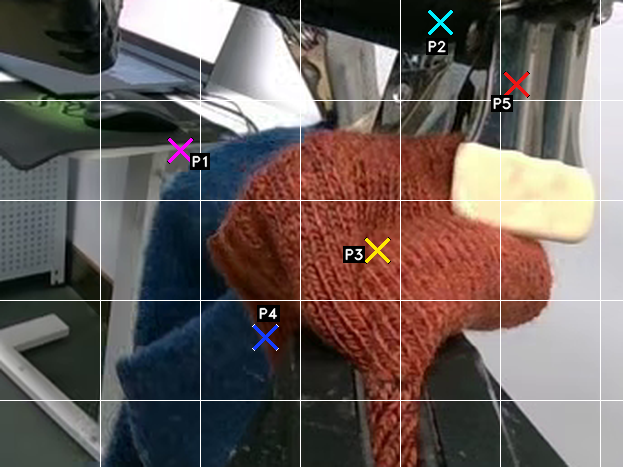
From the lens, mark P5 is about 9.3 cm away.
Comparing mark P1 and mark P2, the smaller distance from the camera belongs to mark P2.
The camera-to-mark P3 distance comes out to 7.9 cm.
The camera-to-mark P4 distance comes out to 8.9 cm.
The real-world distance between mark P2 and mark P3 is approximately 3.5 cm.
